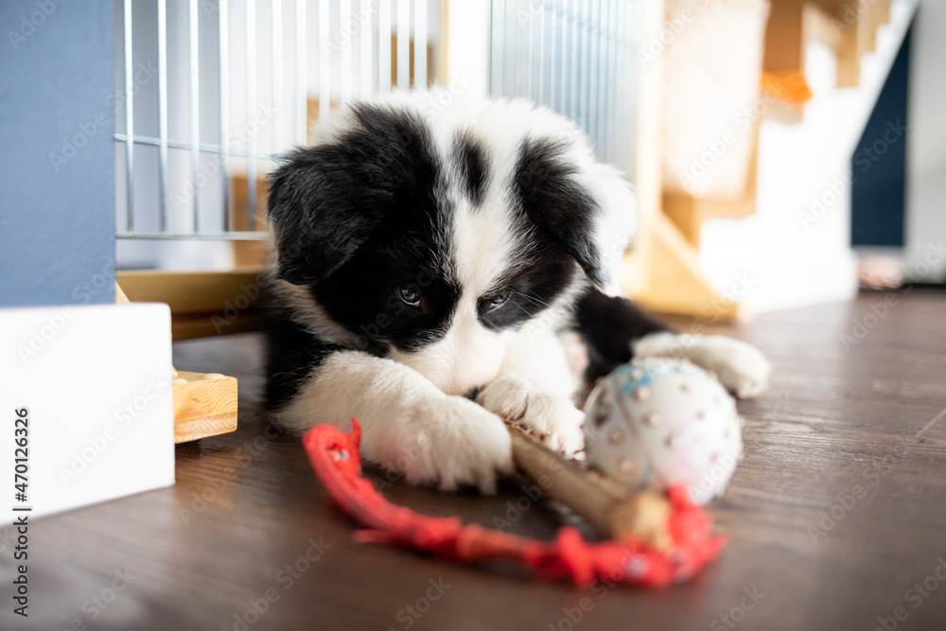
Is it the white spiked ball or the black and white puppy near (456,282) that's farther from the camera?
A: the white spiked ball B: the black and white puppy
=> B: the black and white puppy
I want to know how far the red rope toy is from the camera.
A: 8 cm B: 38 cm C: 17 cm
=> B: 38 cm
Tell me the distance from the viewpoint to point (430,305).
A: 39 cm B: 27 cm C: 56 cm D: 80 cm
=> C: 56 cm
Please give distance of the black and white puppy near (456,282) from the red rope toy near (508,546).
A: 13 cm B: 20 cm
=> B: 20 cm
